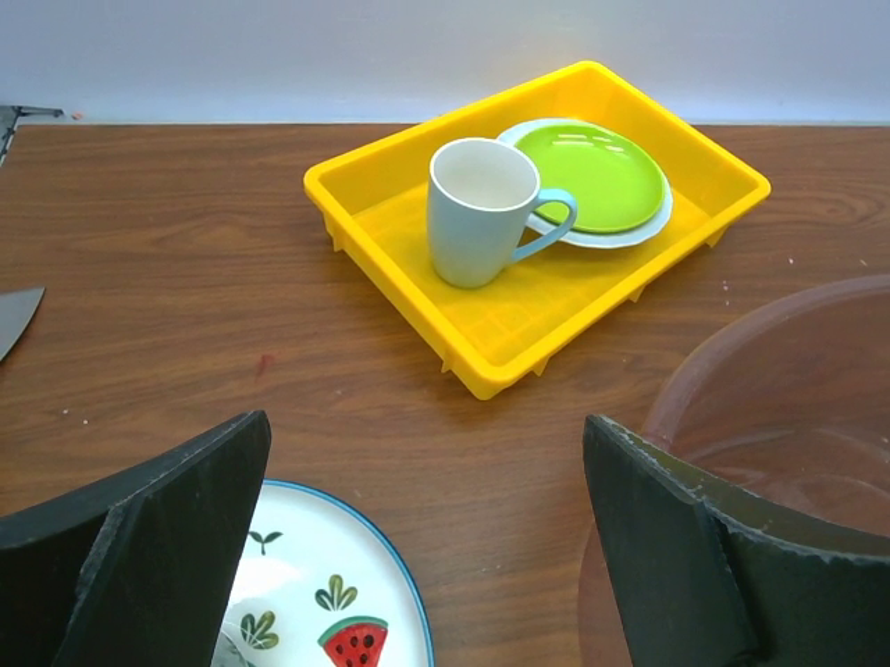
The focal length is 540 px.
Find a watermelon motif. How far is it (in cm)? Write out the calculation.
Location: (353, 639)
Endpoints: (319, 641), (384, 641)
Size in the image = 384 − 319 = 65 px
Actual size ≈ 3.4 cm
Depth = focal length × actual size / size in the image = 540 × 3.4 / 65 = 28.2 cm
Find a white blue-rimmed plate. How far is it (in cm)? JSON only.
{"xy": [326, 596], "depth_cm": 29.0}
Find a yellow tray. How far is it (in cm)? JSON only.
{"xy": [498, 332], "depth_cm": 45.2}
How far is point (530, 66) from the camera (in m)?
0.602
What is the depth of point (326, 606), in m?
0.288
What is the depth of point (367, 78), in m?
0.582
